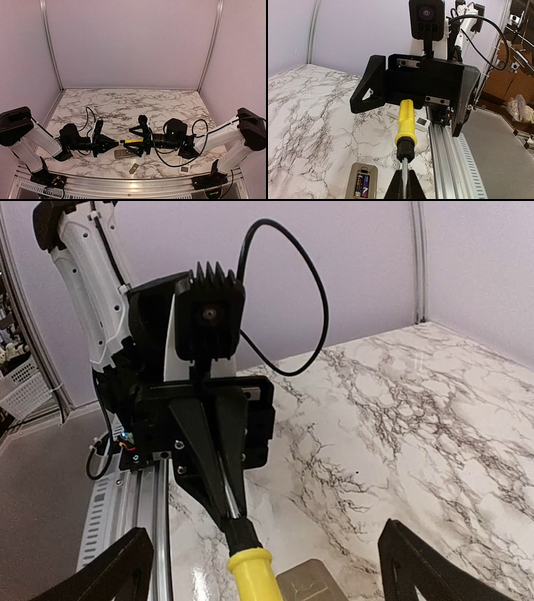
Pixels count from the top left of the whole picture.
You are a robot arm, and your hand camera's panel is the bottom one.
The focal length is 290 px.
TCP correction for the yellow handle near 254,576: left by 0.4 centimeters / down by 1.1 centimeters
